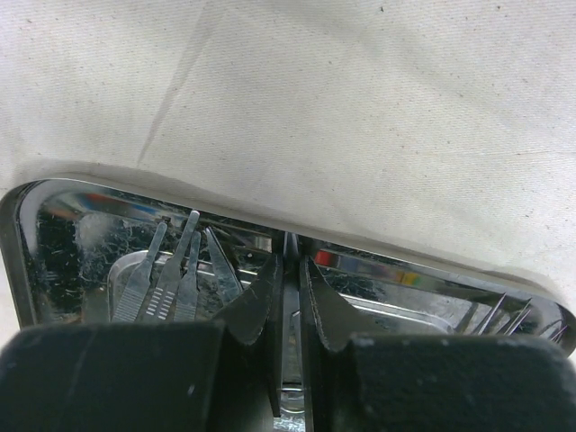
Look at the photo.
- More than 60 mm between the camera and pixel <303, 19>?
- Yes
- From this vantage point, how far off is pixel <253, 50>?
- Approximately 103 mm
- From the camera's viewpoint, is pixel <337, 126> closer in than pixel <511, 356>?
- No
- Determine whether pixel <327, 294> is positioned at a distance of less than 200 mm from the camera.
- Yes
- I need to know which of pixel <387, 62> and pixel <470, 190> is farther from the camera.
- Pixel <470, 190>
